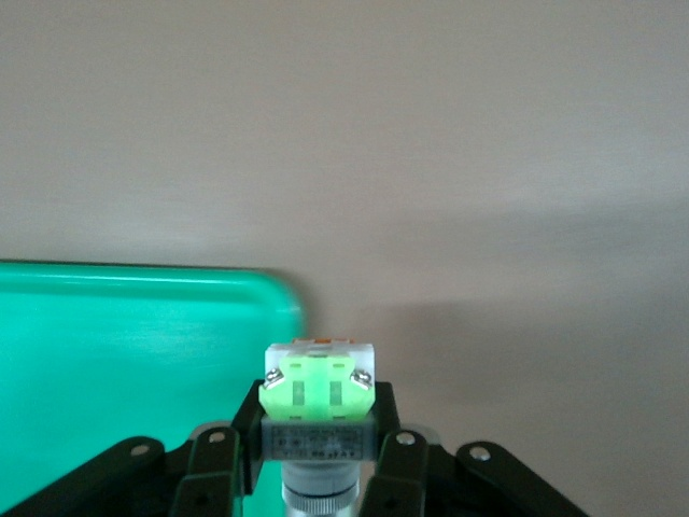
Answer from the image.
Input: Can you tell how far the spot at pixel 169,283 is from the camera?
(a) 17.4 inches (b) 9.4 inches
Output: b
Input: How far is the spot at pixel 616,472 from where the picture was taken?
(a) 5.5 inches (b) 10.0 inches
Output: b
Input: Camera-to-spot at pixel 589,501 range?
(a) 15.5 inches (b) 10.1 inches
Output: b
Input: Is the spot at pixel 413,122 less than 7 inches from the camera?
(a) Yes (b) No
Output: b
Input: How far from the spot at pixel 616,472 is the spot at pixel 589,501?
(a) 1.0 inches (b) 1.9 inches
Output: a
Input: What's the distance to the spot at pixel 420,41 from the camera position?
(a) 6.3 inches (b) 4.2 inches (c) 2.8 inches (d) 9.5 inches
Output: d
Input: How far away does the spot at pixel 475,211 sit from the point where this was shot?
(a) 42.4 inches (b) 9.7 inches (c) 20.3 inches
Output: b
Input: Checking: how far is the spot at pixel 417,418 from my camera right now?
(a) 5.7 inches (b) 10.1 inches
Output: b
